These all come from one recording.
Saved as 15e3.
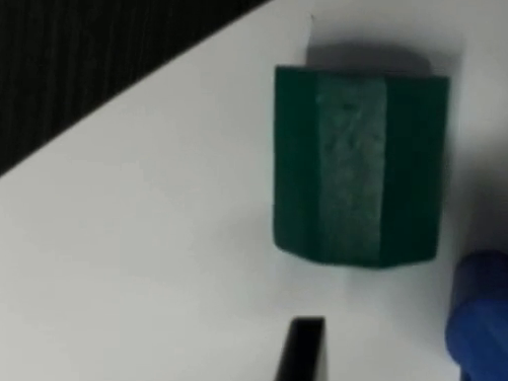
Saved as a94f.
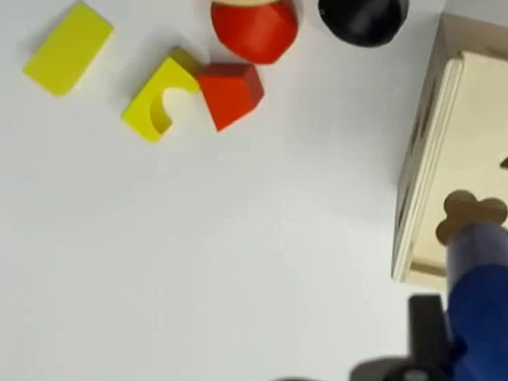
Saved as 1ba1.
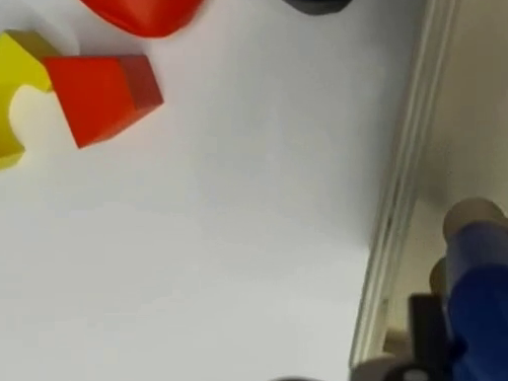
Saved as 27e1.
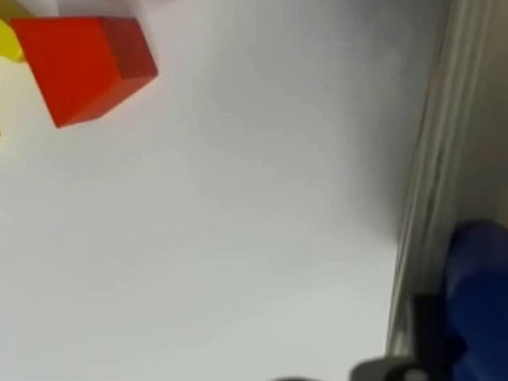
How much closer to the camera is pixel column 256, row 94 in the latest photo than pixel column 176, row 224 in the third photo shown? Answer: 72 millimetres
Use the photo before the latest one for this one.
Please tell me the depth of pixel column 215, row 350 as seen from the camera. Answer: 394 millimetres
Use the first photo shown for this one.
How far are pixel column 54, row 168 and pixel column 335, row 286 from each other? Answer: 80 millimetres
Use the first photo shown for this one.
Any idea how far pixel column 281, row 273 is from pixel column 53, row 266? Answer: 63 millimetres
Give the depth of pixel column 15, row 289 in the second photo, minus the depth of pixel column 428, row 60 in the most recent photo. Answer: 375 millimetres
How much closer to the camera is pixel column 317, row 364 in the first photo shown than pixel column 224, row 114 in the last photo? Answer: 183 millimetres
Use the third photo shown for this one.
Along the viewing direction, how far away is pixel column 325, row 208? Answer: 367 millimetres
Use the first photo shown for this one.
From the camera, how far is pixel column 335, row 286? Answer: 195 millimetres
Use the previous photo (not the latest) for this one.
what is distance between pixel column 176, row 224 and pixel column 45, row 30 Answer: 106 millimetres
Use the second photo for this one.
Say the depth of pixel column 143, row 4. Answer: 550 millimetres
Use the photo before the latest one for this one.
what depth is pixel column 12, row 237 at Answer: 402 millimetres
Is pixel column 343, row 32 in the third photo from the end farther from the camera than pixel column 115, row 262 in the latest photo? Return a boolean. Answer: true
